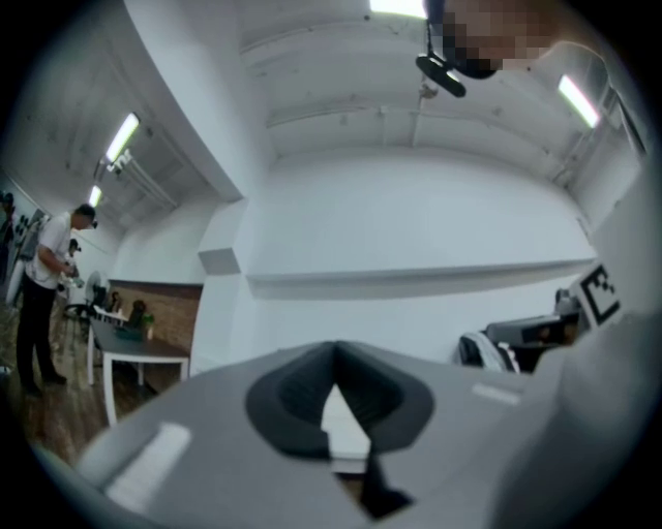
How far back from the lens is the plain white wall at pixel (x=413, y=226), in millimetres? Roughly is fine. Digits only.
1023

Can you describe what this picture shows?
A wide fisheye view shows a dark gripper over a grey surface in a white-walled room, with a person standing near a table on the left.

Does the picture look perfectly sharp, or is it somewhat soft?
It looks somewhat soft, with fine details smeared.

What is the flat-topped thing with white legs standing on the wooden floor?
It is a table with a grey top.

How far apart are the plain white wall at pixel (x=413, y=226) and the surface at (x=447, y=331) in real space, point to point, in millimetres? Roughly is fine. Digits only.
755

